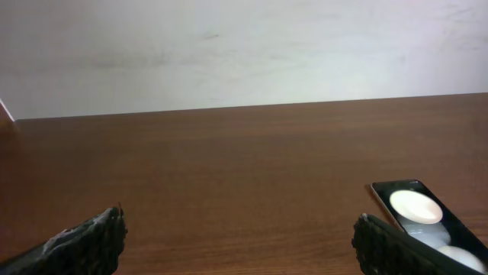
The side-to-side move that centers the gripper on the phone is 23 centimetres to the right.
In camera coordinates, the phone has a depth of 28 centimetres.
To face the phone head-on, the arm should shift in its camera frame down.
